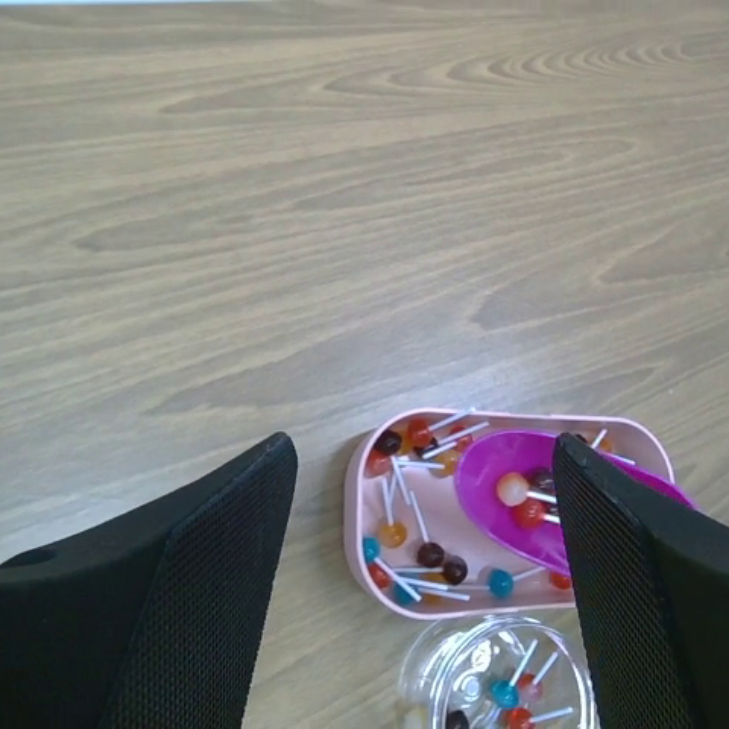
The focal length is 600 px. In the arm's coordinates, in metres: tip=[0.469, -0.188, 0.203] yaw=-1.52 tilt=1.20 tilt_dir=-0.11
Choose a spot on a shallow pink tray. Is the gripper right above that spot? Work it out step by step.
Shallow pink tray: pixel (450, 527)
Going straight down, the gripper lands at: (306, 503)
Offset right in the image ≈ 0.081 m
Offset up in the image ≈ -0.011 m
Image right, in the arm's axes = (cos(yaw), sin(yaw)) = (cos(-1.52), sin(-1.52)) = (0.051, -0.999)
Image up, in the arm's axes = (-sin(yaw), cos(yaw)) = (0.999, 0.051)
Move = offset right · image right + offset up · image up = 0.081 · (0.051, -0.999) + (-0.011) · (0.999, 0.051) = (-0.007, -0.081) m
Goal = tip + move = (0.469, -0.188) + (-0.007, -0.081) = (0.462, -0.269) m
Distance to move = √((-0.007)² + (-0.081)²) = 0.081 m
Lined up (within 0.02 m)? 0.081 ≥ 0.02, so no
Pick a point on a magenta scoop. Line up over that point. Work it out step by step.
Magenta scoop: pixel (524, 451)
Going straight down, the gripper lands at: (306, 503)
Offset right in the image ≈ 0.092 m
Offset up in the image ≈ 0.021 m
Image right, in the arm's axes = (cos(yaw), sin(yaw)) = (cos(-1.52), sin(-1.52)) = (0.051, -0.999)
Image up, in the arm's axes = (-sin(yaw), cos(yaw)) = (0.999, 0.051)
Move = offset right · image right + offset up · image up = 0.092 · (0.051, -0.999) + 0.021 · (0.999, 0.051) = (0.026, -0.091) m
Goal = tip + move = (0.469, -0.188) + (0.026, -0.091) = (0.495, -0.279) m
Distance to move = √(0.026² + (-0.091)²) = 0.095 m
Lined up before moving (within 0.02 m)? 0.095 ≥ 0.02, so no
